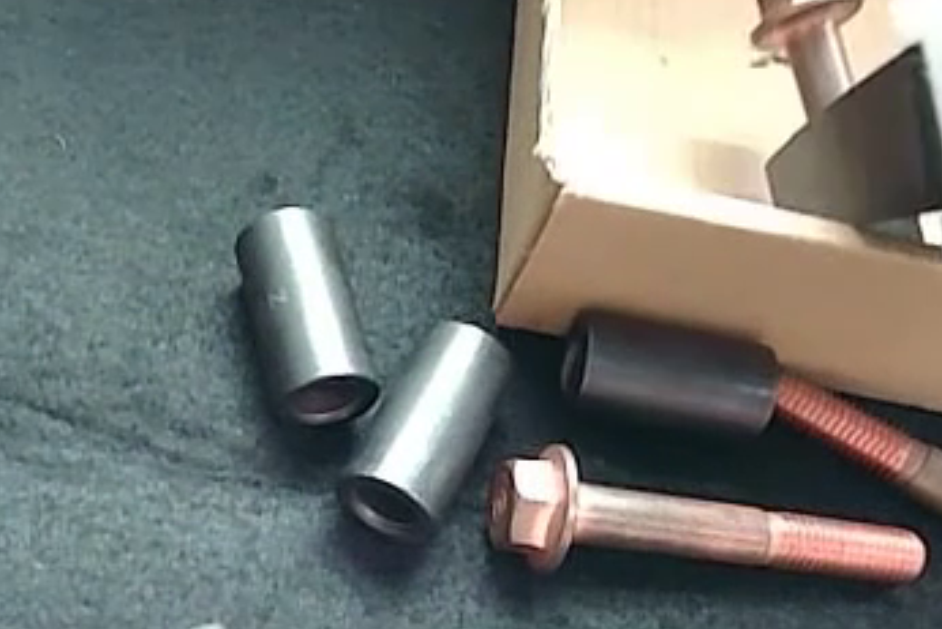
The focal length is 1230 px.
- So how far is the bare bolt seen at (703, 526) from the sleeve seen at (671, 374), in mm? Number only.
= 25
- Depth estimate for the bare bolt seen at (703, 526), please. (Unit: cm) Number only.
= 18.9
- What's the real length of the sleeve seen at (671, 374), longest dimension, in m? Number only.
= 0.034
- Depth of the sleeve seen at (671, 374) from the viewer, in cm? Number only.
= 19.6
